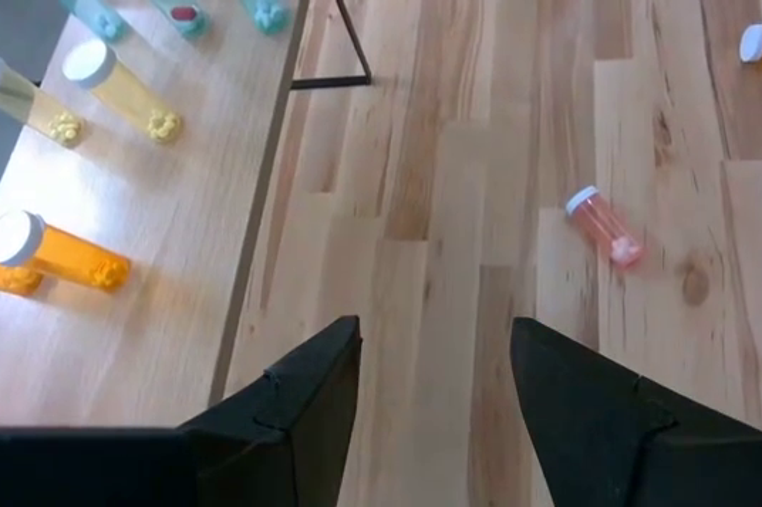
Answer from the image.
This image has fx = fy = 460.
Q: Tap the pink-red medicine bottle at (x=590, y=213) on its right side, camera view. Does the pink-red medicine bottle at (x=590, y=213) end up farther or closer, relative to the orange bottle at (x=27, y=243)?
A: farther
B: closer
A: B
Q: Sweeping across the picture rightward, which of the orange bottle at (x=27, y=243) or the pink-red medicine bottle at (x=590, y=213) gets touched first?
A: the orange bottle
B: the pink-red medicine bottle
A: A
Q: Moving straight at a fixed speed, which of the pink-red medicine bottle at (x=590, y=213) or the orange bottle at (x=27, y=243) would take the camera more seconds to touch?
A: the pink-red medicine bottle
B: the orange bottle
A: A
